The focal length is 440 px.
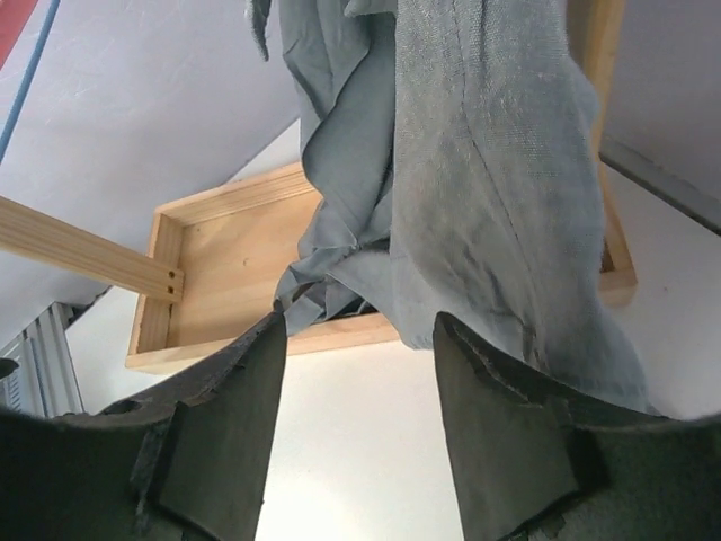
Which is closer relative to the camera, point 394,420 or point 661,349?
point 661,349

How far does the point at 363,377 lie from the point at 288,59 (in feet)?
1.070

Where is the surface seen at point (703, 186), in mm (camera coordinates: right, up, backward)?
(331, 82, -425)

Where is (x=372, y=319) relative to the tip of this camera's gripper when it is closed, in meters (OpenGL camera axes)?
(0.010, -0.033, -0.294)

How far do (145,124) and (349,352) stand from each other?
0.438 metres

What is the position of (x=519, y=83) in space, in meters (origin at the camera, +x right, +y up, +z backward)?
(0.039, 0.047, -0.110)

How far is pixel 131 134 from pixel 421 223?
23.91 inches

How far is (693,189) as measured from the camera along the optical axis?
1.420 ft

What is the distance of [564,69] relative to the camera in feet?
0.352

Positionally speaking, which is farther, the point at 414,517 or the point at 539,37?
the point at 414,517

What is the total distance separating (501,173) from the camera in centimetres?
12.1

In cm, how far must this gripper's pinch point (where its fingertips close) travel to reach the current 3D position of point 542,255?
6.2

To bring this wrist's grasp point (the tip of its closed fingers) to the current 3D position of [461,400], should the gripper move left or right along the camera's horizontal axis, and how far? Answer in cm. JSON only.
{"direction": "right", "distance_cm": 2.6}

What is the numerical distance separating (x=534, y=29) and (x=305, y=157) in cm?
34.0

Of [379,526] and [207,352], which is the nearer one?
[379,526]

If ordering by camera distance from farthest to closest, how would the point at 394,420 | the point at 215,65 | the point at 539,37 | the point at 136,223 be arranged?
the point at 136,223
the point at 215,65
the point at 394,420
the point at 539,37

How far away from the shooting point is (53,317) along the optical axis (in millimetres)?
716

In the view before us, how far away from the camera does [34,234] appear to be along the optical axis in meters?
0.442

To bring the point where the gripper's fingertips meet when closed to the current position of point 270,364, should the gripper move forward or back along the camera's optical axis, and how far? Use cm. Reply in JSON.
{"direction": "back", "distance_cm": 2.7}

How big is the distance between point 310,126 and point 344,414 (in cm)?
29.7

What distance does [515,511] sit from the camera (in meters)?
0.075

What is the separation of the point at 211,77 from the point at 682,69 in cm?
55.9

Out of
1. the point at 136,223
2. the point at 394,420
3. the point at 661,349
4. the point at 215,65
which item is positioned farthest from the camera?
the point at 136,223

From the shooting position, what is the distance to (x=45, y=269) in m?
0.687

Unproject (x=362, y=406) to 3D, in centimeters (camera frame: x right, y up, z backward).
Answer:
(-0.2, -14.5, -46.8)

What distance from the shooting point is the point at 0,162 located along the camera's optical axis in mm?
548

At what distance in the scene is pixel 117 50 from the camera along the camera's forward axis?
54.1 cm
